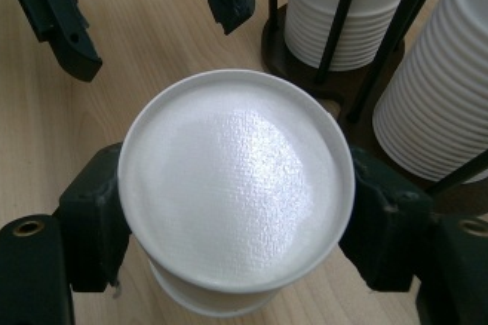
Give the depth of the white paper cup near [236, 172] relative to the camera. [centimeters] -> 8.2 centimeters.
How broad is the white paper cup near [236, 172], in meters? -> 0.057 meters.
